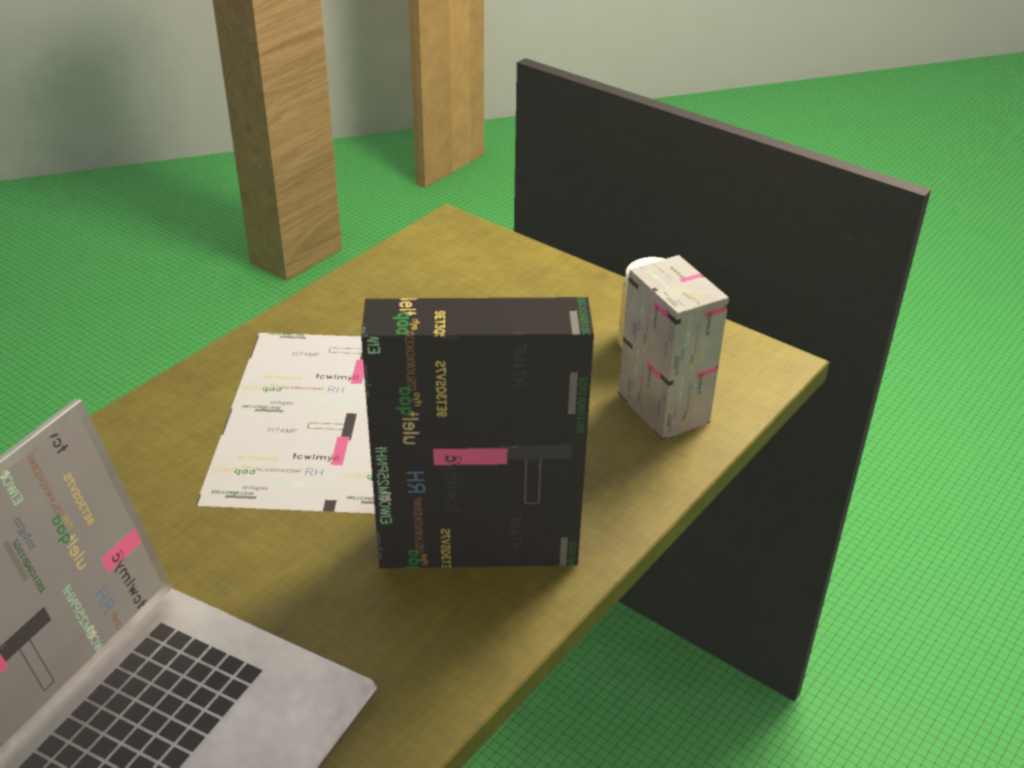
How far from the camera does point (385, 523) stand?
1.094 meters

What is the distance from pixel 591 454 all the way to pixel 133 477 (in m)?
0.475

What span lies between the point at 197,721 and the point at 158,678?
0.197 feet

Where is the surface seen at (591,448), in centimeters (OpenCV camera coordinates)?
(8.5, 6.9, 127.2)

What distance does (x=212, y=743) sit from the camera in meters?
0.963

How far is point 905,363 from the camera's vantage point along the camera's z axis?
2.755m

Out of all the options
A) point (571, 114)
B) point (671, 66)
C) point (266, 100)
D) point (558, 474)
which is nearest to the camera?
point (558, 474)

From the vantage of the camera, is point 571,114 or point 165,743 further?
point 571,114

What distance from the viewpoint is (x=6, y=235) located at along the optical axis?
3.142m

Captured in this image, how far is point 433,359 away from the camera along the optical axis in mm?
980

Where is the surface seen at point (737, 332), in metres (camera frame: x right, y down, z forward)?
(0.272, -0.062, 1.443)

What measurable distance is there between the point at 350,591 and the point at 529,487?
0.645 ft

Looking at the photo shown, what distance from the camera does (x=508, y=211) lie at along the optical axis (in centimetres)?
327.8

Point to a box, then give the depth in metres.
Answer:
(477, 428), 1.028 metres

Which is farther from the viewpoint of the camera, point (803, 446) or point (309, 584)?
point (803, 446)

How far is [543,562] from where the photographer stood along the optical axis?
1133mm

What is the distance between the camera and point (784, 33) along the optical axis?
386.6 centimetres

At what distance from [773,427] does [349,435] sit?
1.530 feet
